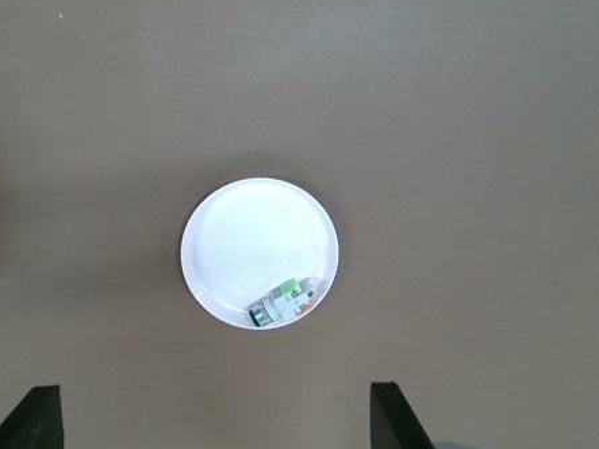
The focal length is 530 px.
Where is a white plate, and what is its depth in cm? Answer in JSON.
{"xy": [257, 234], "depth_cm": 62.2}
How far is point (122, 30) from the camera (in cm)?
57.8
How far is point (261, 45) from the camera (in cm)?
58.3
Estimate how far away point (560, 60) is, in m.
0.59
